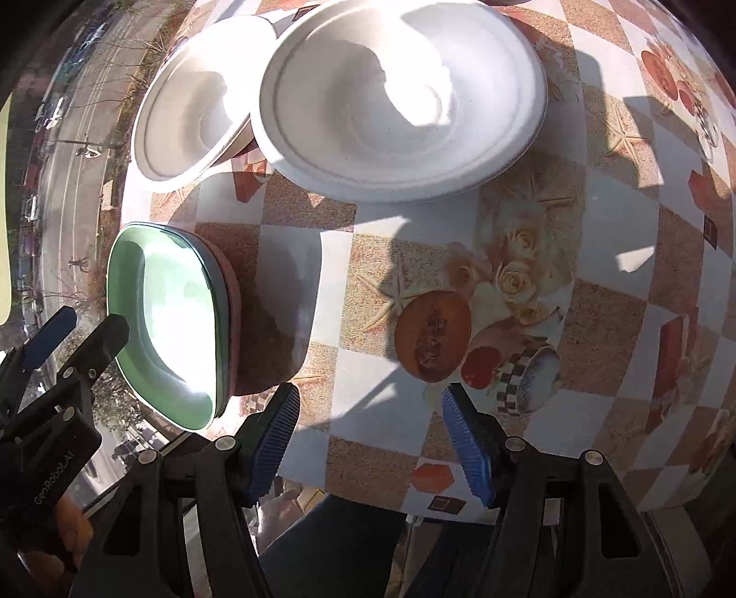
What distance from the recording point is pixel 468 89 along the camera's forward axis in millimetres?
99

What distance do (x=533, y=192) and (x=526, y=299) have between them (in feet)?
0.172

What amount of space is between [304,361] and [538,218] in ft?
0.473

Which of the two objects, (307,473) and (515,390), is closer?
(515,390)

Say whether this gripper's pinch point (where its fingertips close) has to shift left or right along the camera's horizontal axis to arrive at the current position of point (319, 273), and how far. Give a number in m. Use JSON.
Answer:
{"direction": "left", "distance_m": 0.026}

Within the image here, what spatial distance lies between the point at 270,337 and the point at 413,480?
127 millimetres

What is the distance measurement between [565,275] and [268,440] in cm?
14.4

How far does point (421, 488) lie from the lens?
0.525 feet

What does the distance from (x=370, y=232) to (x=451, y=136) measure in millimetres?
62

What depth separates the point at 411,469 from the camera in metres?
0.158

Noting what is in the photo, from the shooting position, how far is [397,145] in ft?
0.388

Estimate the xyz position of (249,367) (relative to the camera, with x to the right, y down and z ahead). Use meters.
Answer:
(-0.076, 0.034, 0.167)

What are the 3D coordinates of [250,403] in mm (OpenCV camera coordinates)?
(-81, 60, 175)

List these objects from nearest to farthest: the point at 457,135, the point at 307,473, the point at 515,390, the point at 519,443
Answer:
the point at 519,443, the point at 457,135, the point at 515,390, the point at 307,473

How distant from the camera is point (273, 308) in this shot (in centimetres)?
15.4

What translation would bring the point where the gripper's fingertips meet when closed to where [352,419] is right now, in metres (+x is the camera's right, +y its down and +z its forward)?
(-0.011, 0.024, 0.028)

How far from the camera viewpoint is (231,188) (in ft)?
0.472

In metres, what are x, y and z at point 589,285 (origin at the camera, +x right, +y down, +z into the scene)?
(0.111, -0.014, 0.112)

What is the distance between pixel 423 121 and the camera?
0.372ft

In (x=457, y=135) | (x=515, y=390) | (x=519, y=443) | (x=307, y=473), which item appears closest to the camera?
(x=519, y=443)

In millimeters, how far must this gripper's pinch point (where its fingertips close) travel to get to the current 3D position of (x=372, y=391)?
22

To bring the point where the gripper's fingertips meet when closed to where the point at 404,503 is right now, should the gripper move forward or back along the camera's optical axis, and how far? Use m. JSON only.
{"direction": "forward", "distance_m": 0.037}

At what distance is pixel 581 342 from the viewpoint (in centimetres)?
11.9

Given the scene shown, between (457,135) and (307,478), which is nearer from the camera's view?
(457,135)

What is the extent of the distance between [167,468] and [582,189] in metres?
0.200

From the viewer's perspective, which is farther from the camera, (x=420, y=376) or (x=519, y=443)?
(x=420, y=376)

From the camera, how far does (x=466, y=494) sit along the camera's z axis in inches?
6.08
